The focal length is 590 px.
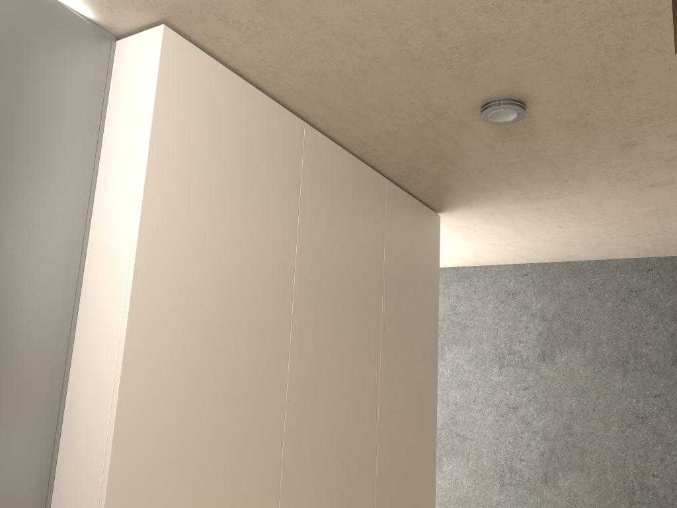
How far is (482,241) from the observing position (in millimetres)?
4552

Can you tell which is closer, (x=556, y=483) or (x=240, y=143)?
(x=240, y=143)

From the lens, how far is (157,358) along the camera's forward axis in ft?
5.74

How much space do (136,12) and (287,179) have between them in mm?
831

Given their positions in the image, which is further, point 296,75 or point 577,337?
point 577,337

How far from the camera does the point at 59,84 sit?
1.73 m

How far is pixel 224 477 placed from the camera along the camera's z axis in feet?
6.45

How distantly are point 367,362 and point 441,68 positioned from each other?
1452 millimetres

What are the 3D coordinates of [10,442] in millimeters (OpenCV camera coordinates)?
(-869, 498, 1553)

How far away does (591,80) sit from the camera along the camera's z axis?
209cm

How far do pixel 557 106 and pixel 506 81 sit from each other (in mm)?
300

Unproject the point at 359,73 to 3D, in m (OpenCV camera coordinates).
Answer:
(0.08, -0.65, 2.13)

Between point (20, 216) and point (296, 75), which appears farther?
point (296, 75)

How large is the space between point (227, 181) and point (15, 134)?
2.23 ft

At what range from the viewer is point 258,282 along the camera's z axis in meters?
2.18

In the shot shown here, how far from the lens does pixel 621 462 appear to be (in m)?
4.61

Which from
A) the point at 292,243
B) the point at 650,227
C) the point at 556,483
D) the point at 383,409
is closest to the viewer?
the point at 292,243

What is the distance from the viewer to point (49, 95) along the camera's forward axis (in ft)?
5.58

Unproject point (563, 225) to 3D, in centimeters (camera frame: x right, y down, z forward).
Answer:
(153, -19, 400)

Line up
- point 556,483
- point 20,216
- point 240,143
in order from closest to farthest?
point 20,216
point 240,143
point 556,483

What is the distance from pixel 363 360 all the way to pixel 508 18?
5.52 feet

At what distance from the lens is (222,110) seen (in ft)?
6.78

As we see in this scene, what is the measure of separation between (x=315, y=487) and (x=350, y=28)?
69.9 inches
